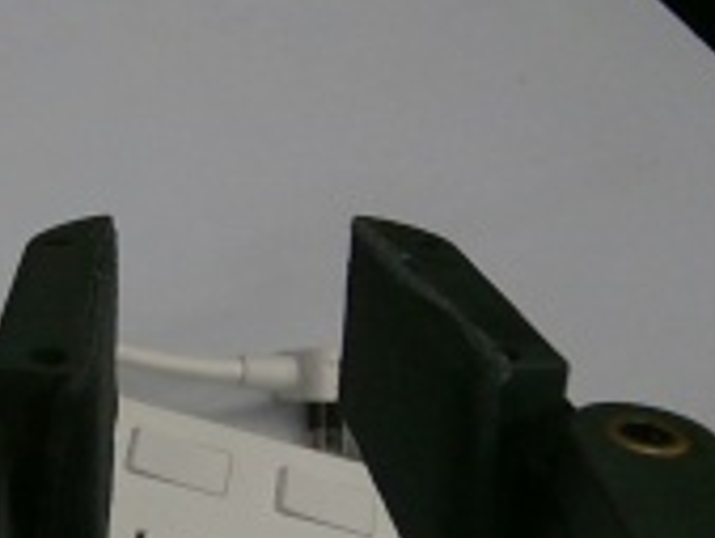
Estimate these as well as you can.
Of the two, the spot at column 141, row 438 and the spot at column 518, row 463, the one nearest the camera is the spot at column 518, row 463.
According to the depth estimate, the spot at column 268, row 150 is 0.367 metres from the camera.
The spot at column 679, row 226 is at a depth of 0.430 metres.
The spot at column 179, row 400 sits 0.286 metres from the camera.
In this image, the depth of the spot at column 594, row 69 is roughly 0.480 metres.
